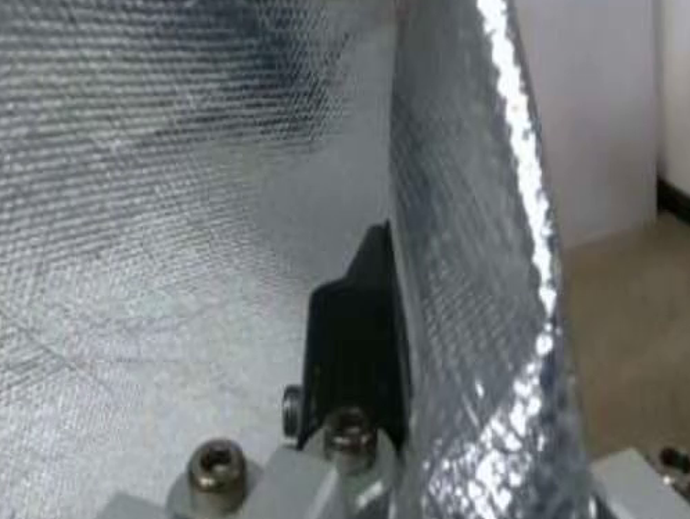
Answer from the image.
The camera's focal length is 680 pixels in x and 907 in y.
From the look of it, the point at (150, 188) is 6.3 in from the camera.
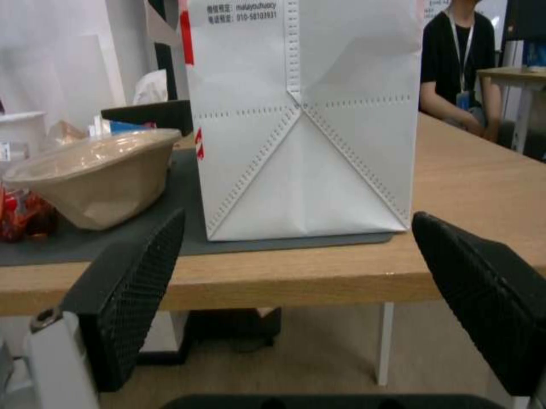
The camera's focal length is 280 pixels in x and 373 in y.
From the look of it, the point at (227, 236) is 10.0 in from the camera.
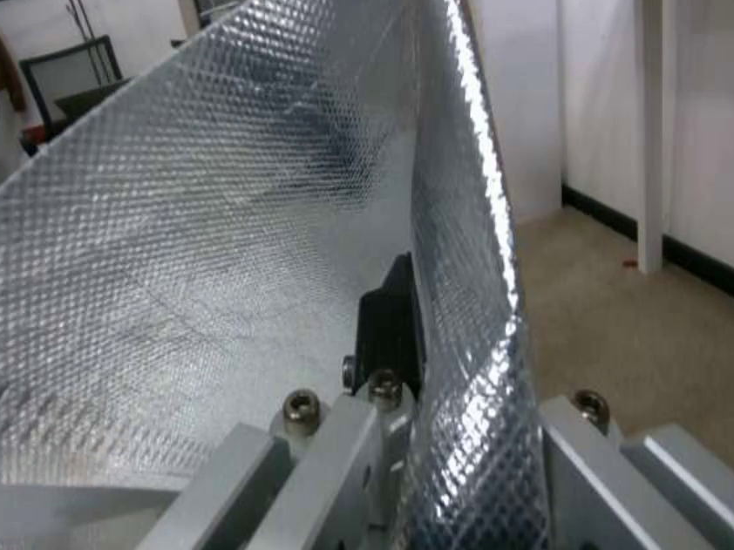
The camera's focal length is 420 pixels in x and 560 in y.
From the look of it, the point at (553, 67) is 52.7 in from the camera.
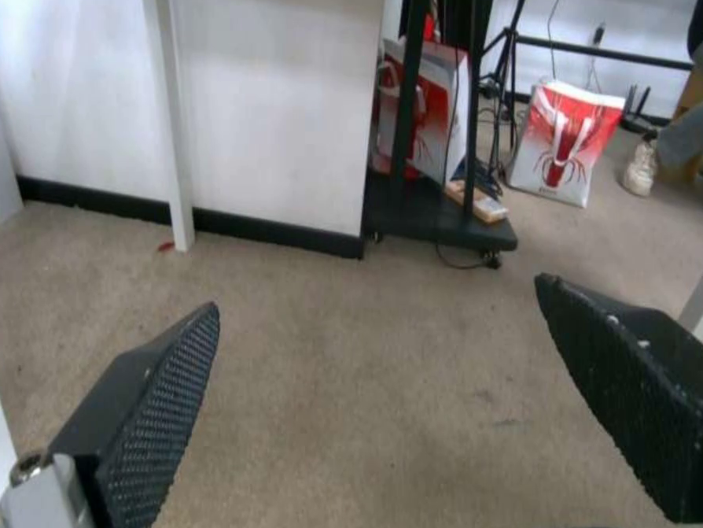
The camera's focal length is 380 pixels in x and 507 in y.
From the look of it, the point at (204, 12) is 31.0 in from the camera.
